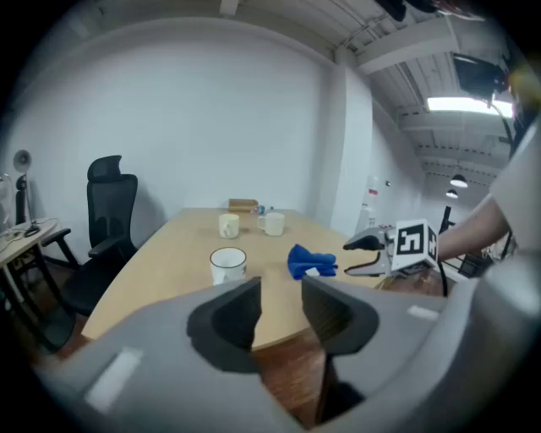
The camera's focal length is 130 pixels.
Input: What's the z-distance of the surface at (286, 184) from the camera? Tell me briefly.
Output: The depth is 118.1 cm.
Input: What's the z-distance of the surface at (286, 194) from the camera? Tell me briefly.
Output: The depth is 120.4 cm.
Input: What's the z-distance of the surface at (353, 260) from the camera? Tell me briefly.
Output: The depth is 44.4 cm.
